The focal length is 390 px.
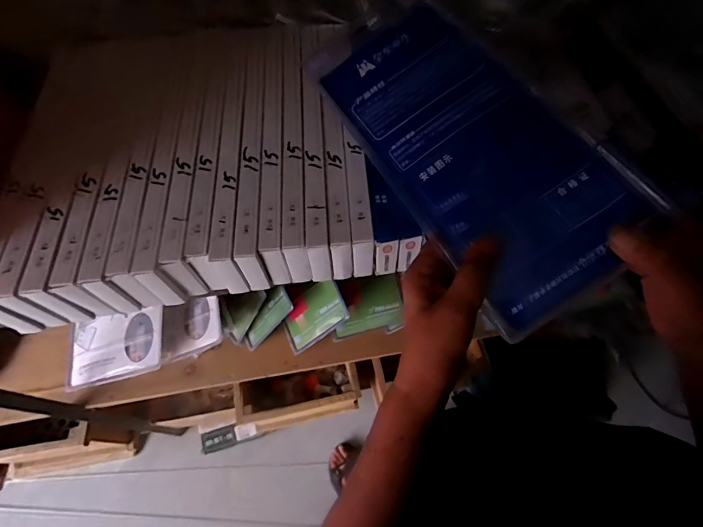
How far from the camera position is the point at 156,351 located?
2.420 ft

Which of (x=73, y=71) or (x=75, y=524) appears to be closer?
(x=73, y=71)

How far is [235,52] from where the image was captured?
472 millimetres

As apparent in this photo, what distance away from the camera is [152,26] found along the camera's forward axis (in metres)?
0.49

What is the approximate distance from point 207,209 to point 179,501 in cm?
125.3

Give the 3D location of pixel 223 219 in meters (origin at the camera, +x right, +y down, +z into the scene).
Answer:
(-0.116, -0.040, 0.368)

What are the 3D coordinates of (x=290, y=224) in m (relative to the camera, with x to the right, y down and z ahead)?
(-0.055, -0.036, 0.366)

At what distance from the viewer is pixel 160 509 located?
4.168 ft

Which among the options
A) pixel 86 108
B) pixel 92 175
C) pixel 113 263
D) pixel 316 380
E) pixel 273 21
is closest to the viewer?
pixel 113 263

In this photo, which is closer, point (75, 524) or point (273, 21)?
point (273, 21)

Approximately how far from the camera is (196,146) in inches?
16.07

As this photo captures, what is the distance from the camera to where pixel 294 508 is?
1.24 m

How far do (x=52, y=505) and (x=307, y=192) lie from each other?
4.840ft

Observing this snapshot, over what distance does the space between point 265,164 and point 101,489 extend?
1378 millimetres

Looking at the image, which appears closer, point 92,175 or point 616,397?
point 92,175

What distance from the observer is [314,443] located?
4.357 ft

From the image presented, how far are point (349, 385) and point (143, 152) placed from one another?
2.710ft

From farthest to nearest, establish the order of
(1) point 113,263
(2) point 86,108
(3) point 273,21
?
(3) point 273,21
(2) point 86,108
(1) point 113,263

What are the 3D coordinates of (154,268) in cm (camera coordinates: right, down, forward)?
(-16.8, 0.4, 34.8)

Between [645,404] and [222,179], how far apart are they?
1.36 meters

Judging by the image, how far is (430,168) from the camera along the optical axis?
0.31 metres

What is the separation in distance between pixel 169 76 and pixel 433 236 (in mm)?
366

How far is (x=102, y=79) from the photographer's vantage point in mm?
450
